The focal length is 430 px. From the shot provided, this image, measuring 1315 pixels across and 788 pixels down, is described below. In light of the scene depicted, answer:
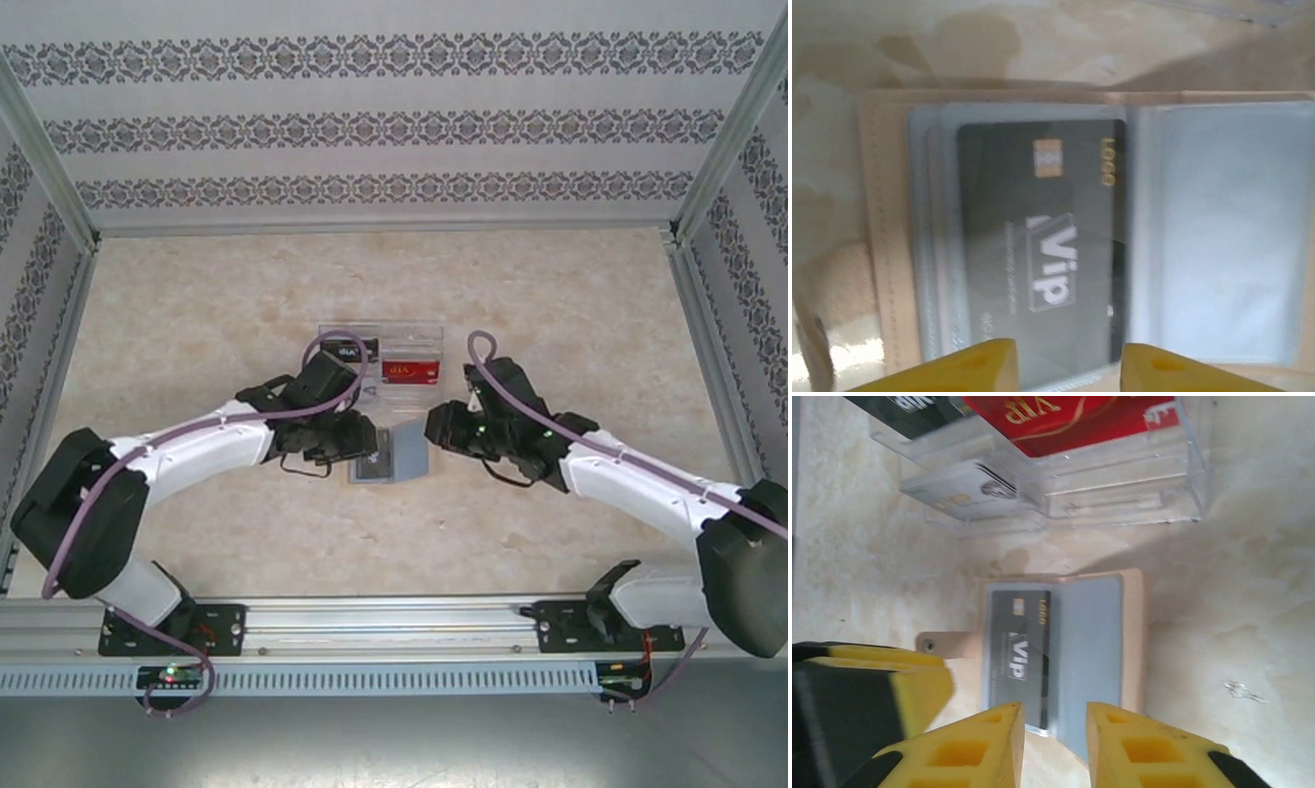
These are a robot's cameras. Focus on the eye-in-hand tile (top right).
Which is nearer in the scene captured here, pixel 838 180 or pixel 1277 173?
pixel 838 180

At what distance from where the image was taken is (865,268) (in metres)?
0.121

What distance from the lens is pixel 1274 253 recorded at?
0.147 m

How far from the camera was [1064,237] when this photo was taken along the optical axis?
138mm

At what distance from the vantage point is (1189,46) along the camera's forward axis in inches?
6.17

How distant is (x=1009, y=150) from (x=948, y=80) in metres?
0.026

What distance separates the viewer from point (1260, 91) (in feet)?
0.564

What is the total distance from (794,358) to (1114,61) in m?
0.132

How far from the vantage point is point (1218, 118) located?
0.456 ft

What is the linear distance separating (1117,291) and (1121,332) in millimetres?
17

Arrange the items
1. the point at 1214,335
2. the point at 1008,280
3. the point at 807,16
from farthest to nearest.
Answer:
the point at 1214,335, the point at 1008,280, the point at 807,16

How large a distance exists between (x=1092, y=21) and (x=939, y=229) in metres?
0.082

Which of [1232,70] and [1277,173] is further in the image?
[1232,70]

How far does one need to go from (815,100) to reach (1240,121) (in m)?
0.125

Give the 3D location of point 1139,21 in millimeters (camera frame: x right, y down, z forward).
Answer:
(30, -60, 147)

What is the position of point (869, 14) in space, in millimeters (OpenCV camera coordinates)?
(-48, -47, 114)

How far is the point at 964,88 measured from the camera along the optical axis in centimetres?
12.7

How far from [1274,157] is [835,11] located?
13.6cm

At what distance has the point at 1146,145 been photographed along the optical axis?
14.5 cm

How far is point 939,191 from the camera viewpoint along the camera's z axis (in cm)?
12.1

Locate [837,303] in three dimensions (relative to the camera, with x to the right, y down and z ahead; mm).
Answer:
(-61, 30, 121)

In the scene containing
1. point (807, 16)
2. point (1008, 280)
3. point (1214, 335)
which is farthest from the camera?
point (1214, 335)

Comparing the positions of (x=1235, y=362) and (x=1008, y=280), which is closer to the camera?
(x=1008, y=280)
